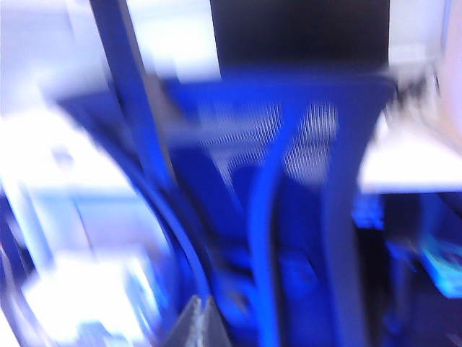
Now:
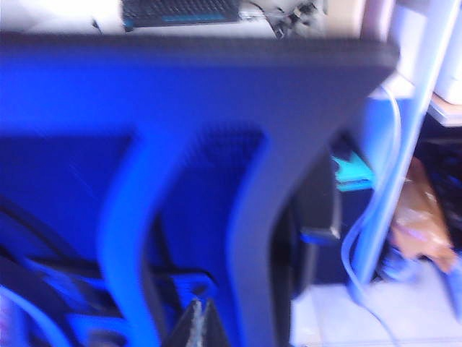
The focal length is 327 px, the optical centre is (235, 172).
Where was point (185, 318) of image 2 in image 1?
on the gripper
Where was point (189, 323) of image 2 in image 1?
on the gripper
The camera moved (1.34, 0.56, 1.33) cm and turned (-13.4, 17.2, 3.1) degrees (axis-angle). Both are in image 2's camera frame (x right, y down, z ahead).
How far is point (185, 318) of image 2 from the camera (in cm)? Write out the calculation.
In image 1: it moves with the camera, so can't triangulate
Depth ≈ 8.5 cm
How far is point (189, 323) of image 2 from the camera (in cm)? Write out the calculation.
In image 1: it moves with the camera, so can't triangulate
Depth ≈ 8.5 cm
